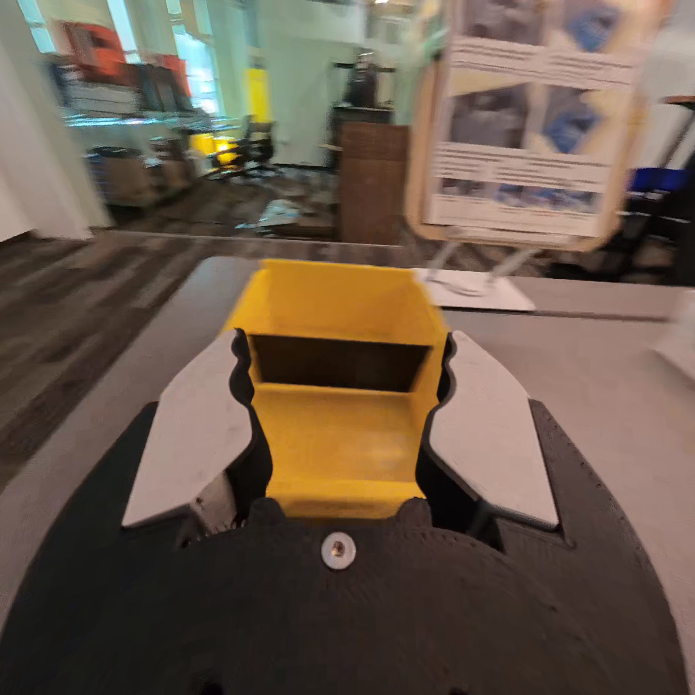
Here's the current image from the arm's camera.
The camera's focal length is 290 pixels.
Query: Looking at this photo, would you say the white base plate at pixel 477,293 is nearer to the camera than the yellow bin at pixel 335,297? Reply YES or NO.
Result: NO
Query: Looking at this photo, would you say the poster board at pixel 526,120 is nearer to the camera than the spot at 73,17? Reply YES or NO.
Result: YES
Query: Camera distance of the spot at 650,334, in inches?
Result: approximately 20.7 in
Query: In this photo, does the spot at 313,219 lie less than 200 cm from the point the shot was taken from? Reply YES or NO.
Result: NO
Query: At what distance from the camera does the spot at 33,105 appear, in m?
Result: approximately 2.200 m
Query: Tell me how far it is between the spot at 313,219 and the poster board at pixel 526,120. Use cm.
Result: approximately 275.4 cm
